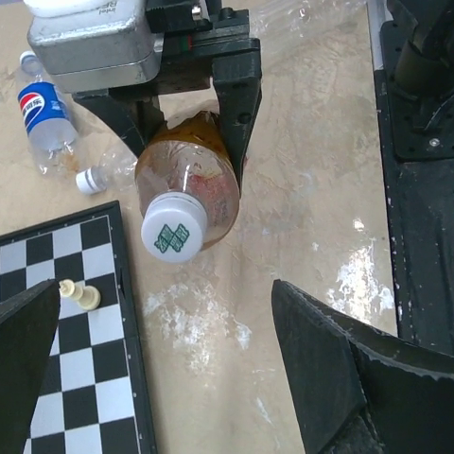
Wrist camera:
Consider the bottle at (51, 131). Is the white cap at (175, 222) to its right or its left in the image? Right
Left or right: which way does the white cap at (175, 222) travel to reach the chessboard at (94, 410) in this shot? Left
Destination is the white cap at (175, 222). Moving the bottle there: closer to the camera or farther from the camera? Closer
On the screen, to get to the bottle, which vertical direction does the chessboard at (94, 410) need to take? Up
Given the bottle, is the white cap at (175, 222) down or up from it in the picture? Down
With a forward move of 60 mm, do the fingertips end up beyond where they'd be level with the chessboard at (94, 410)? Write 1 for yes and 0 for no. 1
